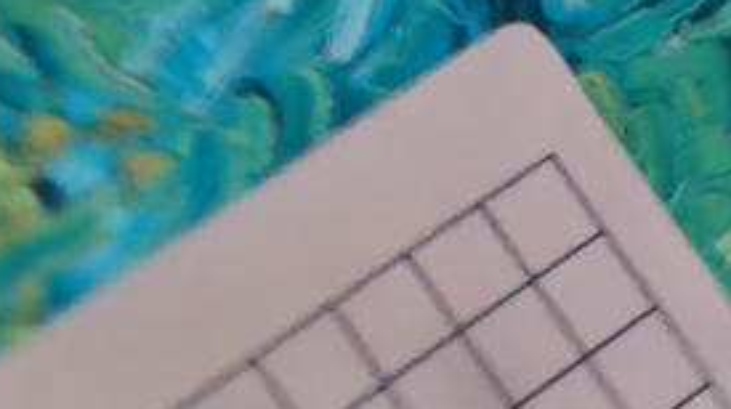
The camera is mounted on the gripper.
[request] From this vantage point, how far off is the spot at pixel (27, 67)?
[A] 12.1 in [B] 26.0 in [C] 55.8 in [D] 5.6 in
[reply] A
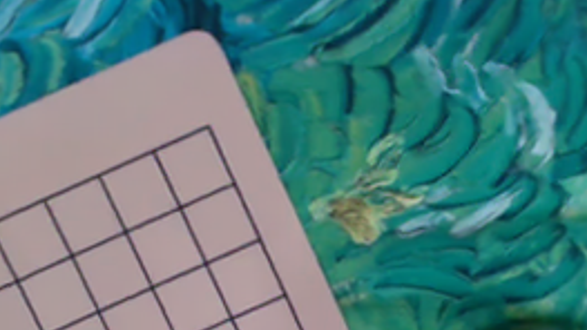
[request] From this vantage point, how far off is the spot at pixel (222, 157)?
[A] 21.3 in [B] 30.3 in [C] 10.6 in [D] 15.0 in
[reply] D
